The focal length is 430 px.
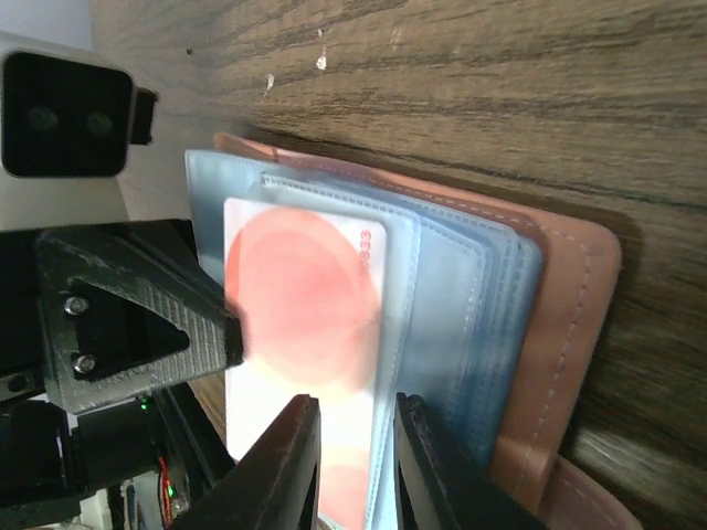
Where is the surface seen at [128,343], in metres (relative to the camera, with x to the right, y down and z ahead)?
(-0.084, 0.030, 0.162)

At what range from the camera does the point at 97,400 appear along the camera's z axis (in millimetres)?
147

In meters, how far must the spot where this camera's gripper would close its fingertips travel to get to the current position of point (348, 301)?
0.027

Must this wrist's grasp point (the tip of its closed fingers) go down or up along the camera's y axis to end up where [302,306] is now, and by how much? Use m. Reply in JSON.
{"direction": "up", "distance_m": 0.024}

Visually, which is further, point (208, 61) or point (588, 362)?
point (208, 61)

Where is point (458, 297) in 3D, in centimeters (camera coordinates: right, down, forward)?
(2.0, 0.6, 8.1)

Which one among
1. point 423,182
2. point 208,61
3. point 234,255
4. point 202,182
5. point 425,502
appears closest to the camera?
point 425,502

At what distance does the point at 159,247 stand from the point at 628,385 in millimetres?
143

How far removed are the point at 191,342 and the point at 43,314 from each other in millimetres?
60

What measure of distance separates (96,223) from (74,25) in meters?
0.483

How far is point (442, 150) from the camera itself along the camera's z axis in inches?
3.49

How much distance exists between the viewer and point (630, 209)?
0.203 ft

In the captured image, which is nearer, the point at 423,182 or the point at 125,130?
the point at 423,182

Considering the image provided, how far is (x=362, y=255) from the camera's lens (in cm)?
9.7

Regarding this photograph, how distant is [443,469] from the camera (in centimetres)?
6.2

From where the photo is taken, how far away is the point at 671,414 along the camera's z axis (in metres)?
0.061

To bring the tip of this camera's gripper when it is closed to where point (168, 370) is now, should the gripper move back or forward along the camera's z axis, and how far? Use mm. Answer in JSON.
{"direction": "forward", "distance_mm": 41}

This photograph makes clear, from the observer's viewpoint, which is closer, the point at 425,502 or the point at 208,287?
the point at 425,502

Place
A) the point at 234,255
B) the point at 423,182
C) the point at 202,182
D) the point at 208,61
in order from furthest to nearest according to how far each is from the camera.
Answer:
the point at 208,61
the point at 202,182
the point at 234,255
the point at 423,182

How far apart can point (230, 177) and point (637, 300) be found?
0.366ft

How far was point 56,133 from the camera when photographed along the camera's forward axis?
147mm

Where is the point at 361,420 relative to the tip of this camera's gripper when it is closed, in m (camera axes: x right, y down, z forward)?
(0.001, 0.003, 0.008)

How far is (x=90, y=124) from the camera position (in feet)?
0.508

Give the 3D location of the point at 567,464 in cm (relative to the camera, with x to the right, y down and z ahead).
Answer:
(3.8, 3.5, 7.5)

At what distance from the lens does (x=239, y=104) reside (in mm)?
170

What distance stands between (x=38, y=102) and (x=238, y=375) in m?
0.110
